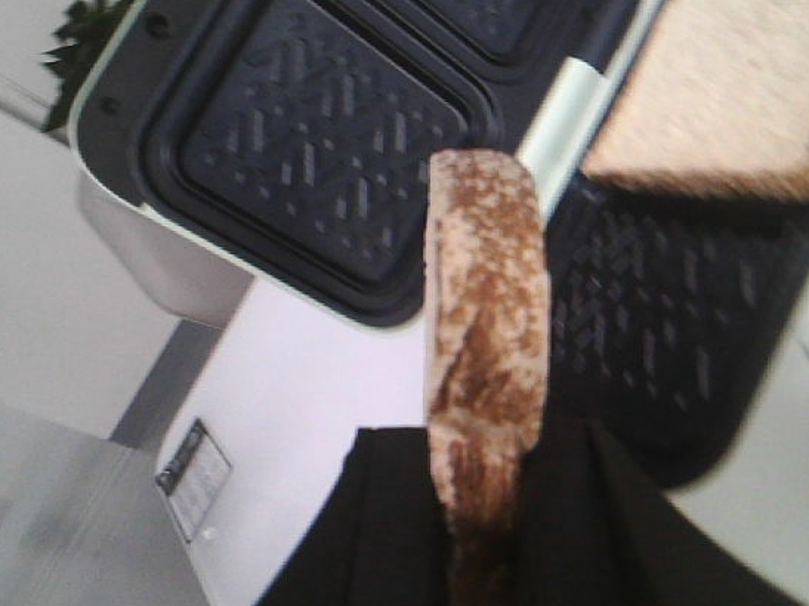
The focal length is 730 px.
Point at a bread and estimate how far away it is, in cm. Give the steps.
Location: (485, 266)
Edges: (426, 399), (543, 399)
Size in pixels = 543 − 426 = 117 px
Real size ≈ 1.7 cm
Distance = focal length × real size / size in pixels = 730 × 1.7 / 117 = 10.6 cm
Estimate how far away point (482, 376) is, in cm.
10.6
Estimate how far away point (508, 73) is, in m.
0.35
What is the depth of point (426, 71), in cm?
33.3
